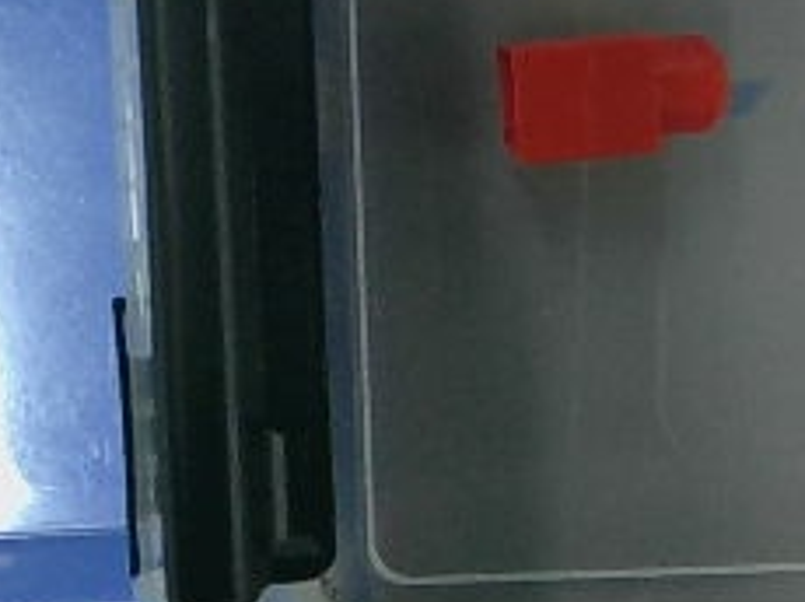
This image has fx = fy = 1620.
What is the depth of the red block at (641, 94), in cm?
43.4
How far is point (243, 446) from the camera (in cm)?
29.7
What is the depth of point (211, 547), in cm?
29.6
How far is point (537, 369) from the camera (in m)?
0.47
